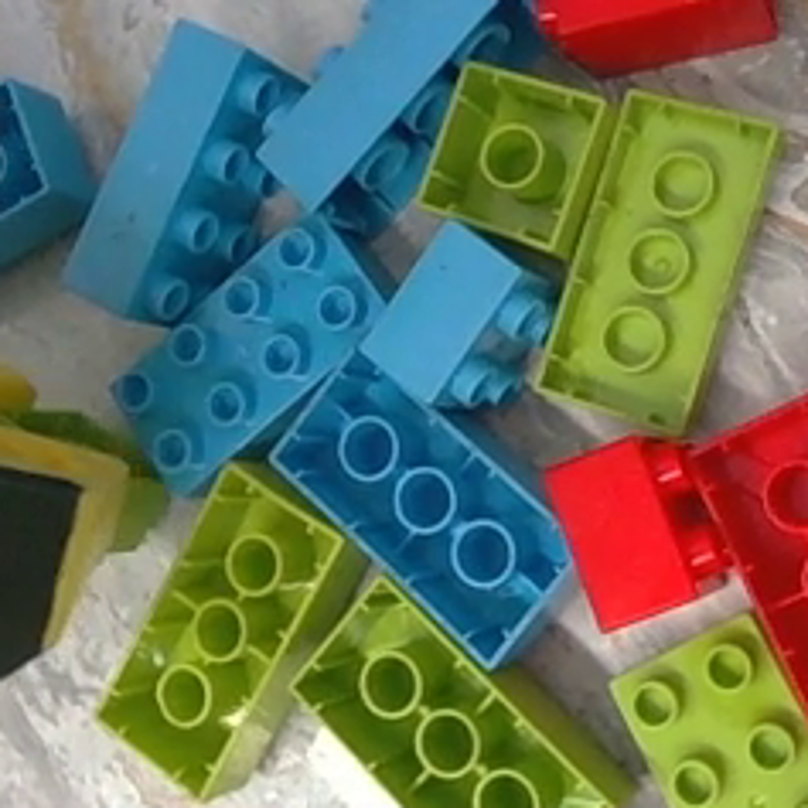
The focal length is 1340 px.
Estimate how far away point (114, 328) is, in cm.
32.0
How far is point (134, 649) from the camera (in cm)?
28.4
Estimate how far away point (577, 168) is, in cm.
25.9
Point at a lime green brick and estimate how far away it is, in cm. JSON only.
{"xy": [482, 761], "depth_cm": 25.7}
